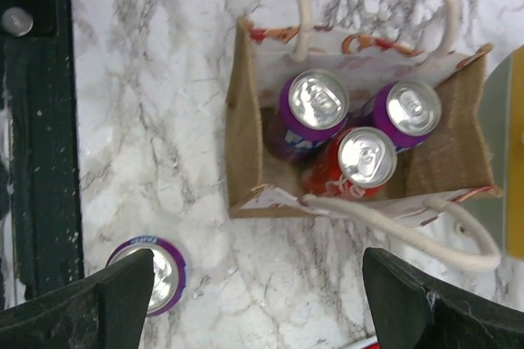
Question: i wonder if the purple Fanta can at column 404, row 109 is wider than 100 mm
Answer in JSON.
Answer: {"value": false}

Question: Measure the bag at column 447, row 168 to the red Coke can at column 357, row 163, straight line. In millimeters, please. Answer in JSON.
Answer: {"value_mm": 93}

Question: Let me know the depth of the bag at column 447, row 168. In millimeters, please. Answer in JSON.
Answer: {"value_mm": 332}

